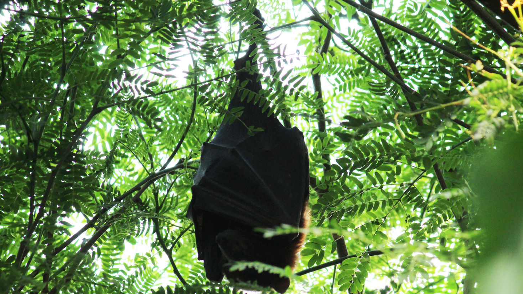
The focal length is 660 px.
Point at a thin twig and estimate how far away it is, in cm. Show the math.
Position in the image: (337, 262)
Opposite edges: (295, 274), (382, 250)
Size in the image = √((382 - 295)² + (274 - 250)²) = 90 px
True size ≈ 8.9 cm
Distance from the camera = focal length × true size / size in the image = 660 × 8.9 / 90 = 65.3 cm
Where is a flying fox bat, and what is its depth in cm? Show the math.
Position in the image: (249, 187)
Opposite edges: (247, 280), (256, 9)
Size in the image = √((256 - 247)² + (280 - 9)²) = 271 px
True size ≈ 30.2 cm
Distance from the camera = focal length × true size / size in the image = 660 × 30.2 / 271 = 73.5 cm
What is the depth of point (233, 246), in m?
0.708
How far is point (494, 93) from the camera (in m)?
0.392
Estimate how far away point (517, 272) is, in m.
0.299
